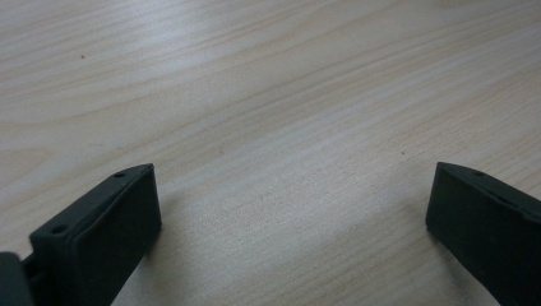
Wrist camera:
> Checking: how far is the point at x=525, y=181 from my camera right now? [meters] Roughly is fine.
approximately 0.13 metres
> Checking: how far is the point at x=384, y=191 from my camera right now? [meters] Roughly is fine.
approximately 0.13 metres
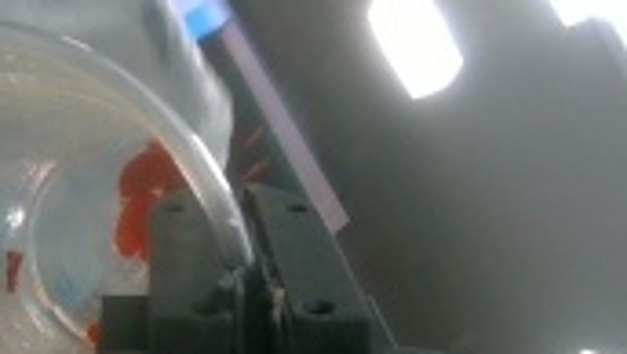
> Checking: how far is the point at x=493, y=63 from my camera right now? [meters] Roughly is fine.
approximately 3.00 metres
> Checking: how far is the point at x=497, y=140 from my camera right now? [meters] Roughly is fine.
approximately 3.13 metres
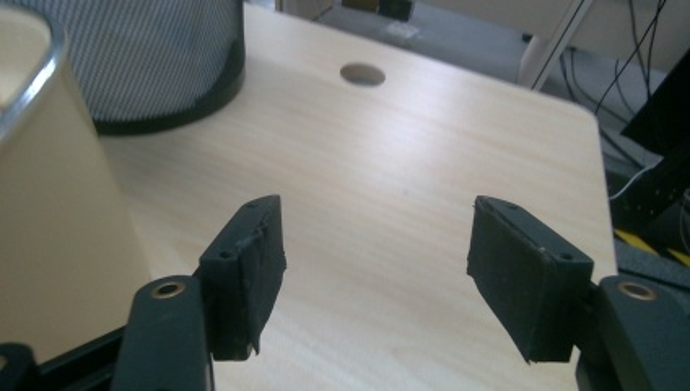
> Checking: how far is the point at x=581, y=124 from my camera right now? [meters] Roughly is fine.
approximately 0.37 metres
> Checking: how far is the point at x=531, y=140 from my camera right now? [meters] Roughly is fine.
approximately 0.34 metres
